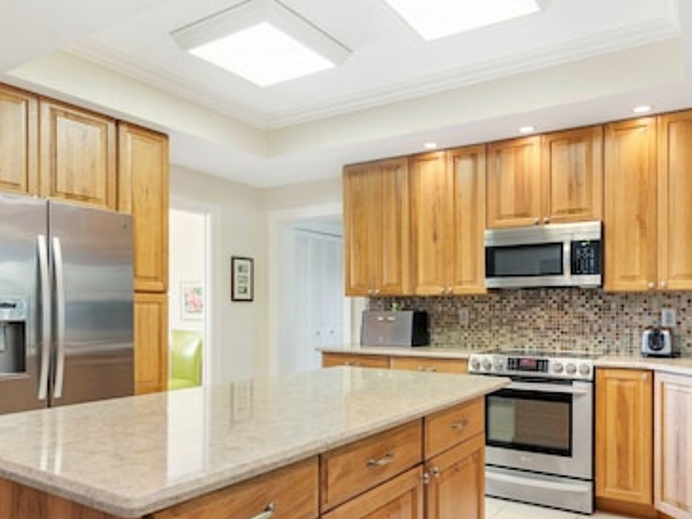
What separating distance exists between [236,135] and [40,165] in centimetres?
142

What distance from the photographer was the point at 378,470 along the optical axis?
1586 millimetres

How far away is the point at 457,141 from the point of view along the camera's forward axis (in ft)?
13.2

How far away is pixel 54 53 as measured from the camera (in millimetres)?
3232

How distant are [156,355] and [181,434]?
7.99 feet

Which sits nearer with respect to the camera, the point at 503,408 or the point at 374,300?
the point at 503,408

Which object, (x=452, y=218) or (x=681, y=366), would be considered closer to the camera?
(x=681, y=366)

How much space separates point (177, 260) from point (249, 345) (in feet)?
6.79

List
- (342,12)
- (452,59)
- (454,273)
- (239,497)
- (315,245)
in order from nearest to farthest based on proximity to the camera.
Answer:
(239,497)
(342,12)
(452,59)
(454,273)
(315,245)

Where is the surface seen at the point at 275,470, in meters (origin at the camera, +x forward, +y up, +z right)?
(1.26, -0.48, -0.16)

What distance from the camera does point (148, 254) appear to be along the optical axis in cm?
372

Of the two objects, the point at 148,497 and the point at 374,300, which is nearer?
the point at 148,497

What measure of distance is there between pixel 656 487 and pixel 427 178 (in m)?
2.53

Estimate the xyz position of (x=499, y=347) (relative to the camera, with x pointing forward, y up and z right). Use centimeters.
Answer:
(415, -66, 114)

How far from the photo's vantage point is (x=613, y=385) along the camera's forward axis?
317 centimetres

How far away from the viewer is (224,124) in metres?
4.21

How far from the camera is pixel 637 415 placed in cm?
308

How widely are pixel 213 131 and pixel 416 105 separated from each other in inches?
55.1

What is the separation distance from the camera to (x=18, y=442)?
1.33 meters

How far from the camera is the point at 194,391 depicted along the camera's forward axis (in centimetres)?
209

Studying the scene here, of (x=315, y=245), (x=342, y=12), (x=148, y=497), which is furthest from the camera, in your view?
(x=315, y=245)

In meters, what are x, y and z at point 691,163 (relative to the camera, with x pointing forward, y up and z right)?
(3.31, 0.55, 2.02)

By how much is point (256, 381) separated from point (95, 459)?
3.69 feet
